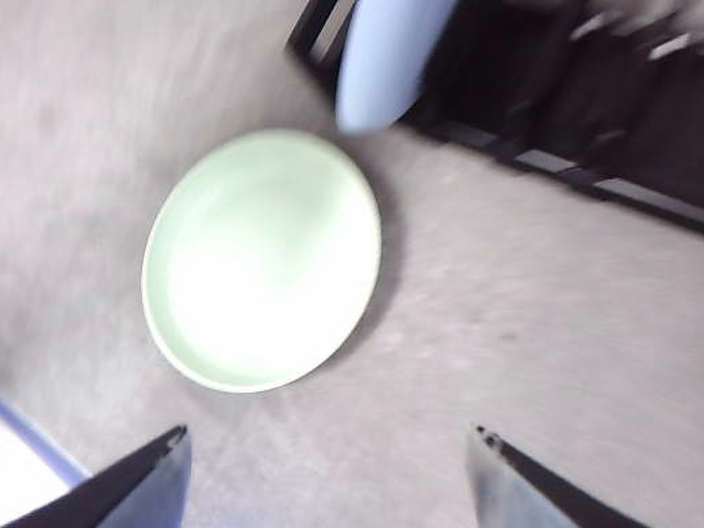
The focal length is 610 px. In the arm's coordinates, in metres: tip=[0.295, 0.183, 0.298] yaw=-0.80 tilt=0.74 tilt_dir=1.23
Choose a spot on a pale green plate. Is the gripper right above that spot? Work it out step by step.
Pale green plate: at (261, 264)
Going straight down, the gripper lands at: (507, 491)
Gap right in the image ≈ -0.176 m
Gap up in the image ≈ 0.169 m
Image right, in the arm's axes = (cos(yaw), sin(yaw)) = (cos(-0.80), sin(-0.80)) = (0.697, -0.717)
Image up, in the arm's axes = (-sin(yaw), cos(yaw)) = (0.717, 0.697)
Move = gap right * image right + gap up * image up = -0.176 * (0.697, -0.717) + 0.169 * (0.717, 0.697) = (-0.001, 0.244) m
Goal = tip + move = (0.295, 0.183) + (-0.001, 0.244) = (0.294, 0.427) m
Distance to move = sqrt((-0.001)^2 + 0.244^2) = 0.244 m
Lined up (within 0.02 m)? 0.244 >= 0.02, so no
